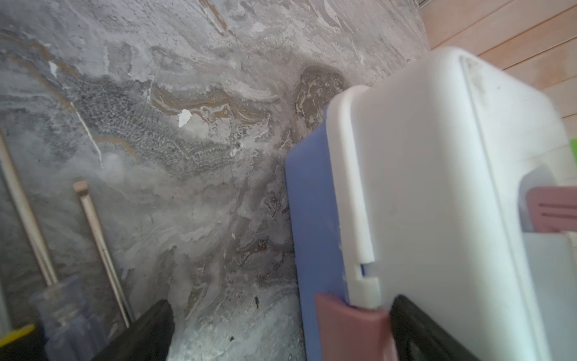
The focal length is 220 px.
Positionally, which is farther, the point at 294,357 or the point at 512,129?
the point at 294,357

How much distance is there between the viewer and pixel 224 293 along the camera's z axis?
13.8cm

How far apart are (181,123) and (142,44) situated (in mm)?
50

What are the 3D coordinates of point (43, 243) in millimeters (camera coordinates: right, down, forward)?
(-106, 25, 93)

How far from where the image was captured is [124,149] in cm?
12.0

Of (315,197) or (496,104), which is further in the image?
(315,197)

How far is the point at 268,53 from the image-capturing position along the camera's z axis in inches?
8.09

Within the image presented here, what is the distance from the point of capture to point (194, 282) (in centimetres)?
12.9

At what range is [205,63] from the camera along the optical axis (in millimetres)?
162

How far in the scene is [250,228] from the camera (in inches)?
6.25

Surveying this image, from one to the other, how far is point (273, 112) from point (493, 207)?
0.513 feet

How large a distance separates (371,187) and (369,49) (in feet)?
1.039

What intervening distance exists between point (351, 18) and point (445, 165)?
327 mm

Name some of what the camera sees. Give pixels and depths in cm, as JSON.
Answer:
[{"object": "pink latch", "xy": [351, 332], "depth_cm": 10.4}]

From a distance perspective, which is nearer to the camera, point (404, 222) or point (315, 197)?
point (404, 222)

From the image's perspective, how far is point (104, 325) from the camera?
0.102 meters

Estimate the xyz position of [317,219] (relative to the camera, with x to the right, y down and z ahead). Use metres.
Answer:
(0.017, 0.023, 0.138)

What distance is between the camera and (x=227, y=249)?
145 mm
